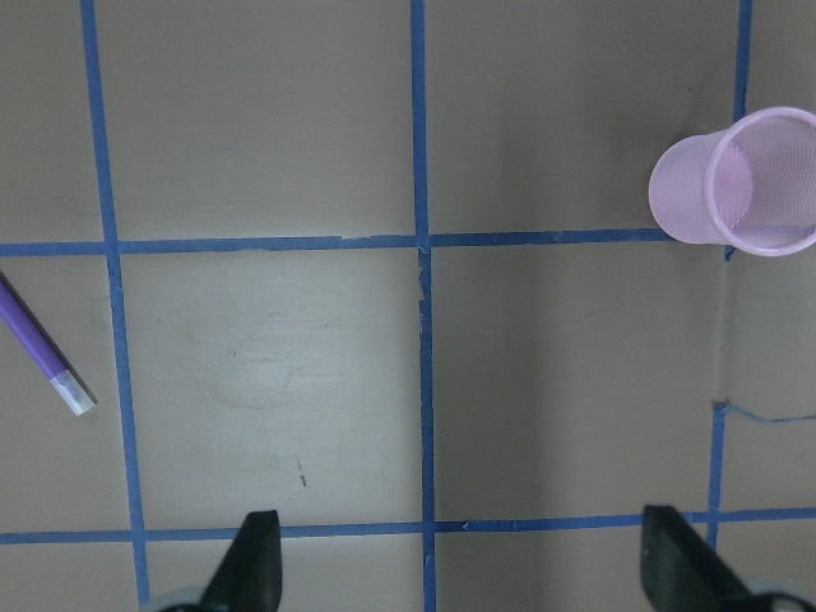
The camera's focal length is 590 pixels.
lens-to-purple pen @ (45, 347) distance = 46.1 cm.
axial distance tip to the cup @ (738, 190) = 30.5 cm.
the cup @ (738, 190) left-right relation to gripper = Right.
sideways offset of the purple pen @ (45, 347) from fingertips = Left: 30.1 cm.
